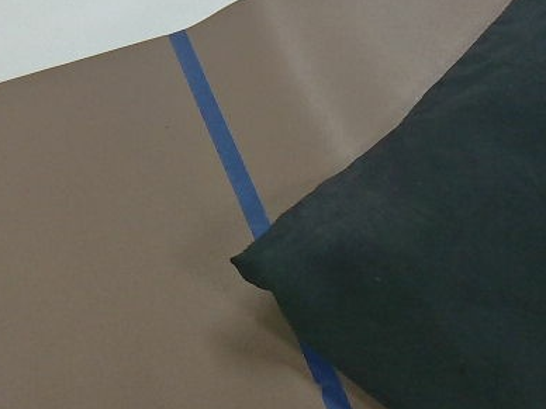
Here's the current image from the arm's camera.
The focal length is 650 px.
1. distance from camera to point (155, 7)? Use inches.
Approximately 20.5 inches.
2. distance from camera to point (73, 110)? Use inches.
Approximately 13.9 inches.
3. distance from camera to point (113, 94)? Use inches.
Approximately 14.0 inches.
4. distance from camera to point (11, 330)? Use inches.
Approximately 11.9 inches.
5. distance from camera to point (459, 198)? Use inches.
Approximately 12.5 inches.
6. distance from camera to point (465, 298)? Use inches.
Approximately 11.8 inches.
